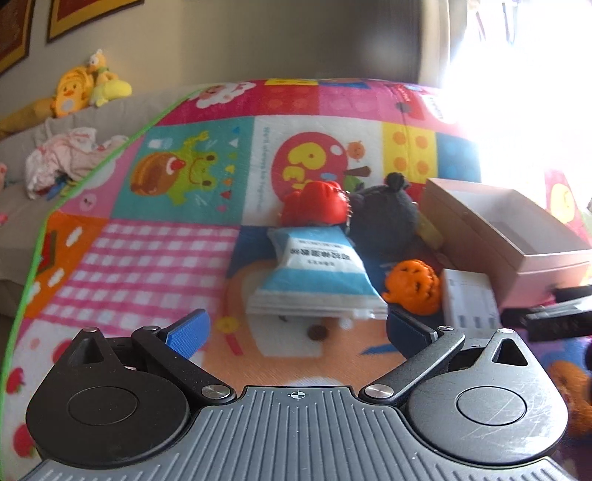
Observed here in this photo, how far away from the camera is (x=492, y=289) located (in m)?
0.210

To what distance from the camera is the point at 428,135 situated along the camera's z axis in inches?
15.74

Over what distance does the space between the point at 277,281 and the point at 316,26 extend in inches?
48.80

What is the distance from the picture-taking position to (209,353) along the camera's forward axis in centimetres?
18.5

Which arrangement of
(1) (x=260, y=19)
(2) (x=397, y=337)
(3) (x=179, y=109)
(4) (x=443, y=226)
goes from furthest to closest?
(1) (x=260, y=19) → (3) (x=179, y=109) → (4) (x=443, y=226) → (2) (x=397, y=337)

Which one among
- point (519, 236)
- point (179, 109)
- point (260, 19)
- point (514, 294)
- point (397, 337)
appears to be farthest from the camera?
point (260, 19)

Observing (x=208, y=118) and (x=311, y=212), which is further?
(x=208, y=118)

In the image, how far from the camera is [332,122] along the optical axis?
398mm

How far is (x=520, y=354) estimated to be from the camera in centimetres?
6.6

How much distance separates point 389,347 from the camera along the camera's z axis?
0.194 meters

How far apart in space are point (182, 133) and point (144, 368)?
0.423m

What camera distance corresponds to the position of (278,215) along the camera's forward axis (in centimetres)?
36.5

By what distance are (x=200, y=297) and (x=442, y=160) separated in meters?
0.413

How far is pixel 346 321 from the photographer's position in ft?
0.713

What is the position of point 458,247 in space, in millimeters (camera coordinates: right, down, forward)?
(173, 3, 260)

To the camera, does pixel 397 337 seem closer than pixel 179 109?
Yes

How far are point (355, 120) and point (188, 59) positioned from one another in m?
1.026

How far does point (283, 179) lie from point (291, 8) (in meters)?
1.070

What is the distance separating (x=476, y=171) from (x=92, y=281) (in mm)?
591

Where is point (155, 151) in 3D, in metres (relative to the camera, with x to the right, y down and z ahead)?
(-0.232, -0.153, 0.394)

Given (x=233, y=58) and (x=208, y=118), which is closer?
(x=208, y=118)

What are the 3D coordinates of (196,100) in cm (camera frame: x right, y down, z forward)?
(-18.2, -26.4, 43.3)

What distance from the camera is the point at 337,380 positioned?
0.556 ft
